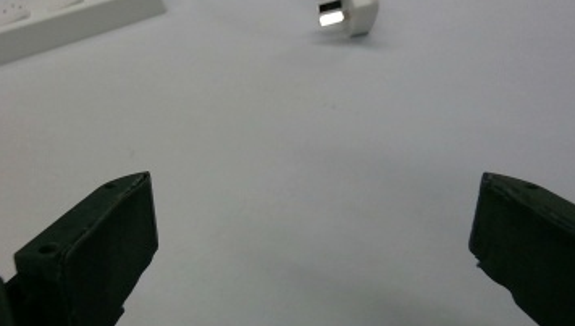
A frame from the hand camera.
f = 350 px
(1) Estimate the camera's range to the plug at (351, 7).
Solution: About 23.1 cm.
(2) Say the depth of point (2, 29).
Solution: About 27.3 cm.
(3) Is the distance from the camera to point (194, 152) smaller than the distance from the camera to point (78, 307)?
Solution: No.
